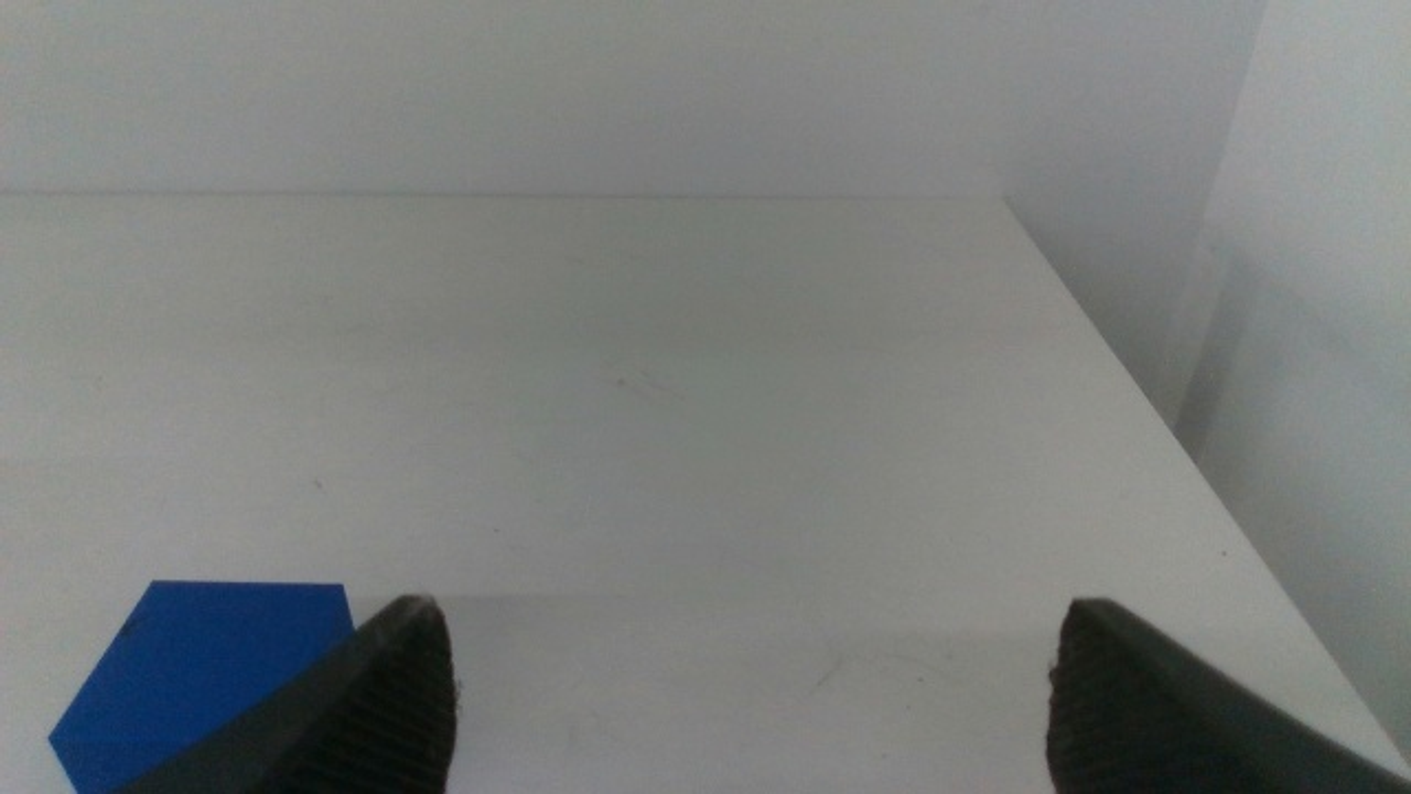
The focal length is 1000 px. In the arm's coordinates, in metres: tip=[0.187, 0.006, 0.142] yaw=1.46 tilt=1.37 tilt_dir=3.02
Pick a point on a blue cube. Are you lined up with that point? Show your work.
Blue cube: at (217, 640)
Spot straight below the gripper: below the image
Error right in the image ≈ -0.124 m
Error up in the image ≈ 0.094 m
Image right, in the arm's axes = (cos(yaw), sin(yaw)) = (cos(1.46), sin(1.46)) = (0.111, 0.994)
Image up, in the arm's axes = (-sin(yaw), cos(yaw)) = (-0.994, 0.111)
Move = error right × image right + error up × image up = -0.124 × (0.111, 0.994) + 0.094 × (-0.994, 0.111) = (-0.107, -0.113) m
Target = tip + move = (0.187, 0.006) + (-0.107, -0.113) = (0.080, -0.107) m
Distance to move = √((-0.107)² + (-0.113)²) = 0.156 m
Lined up (within 0.02 m)? 0.156 ≥ 0.02, so no
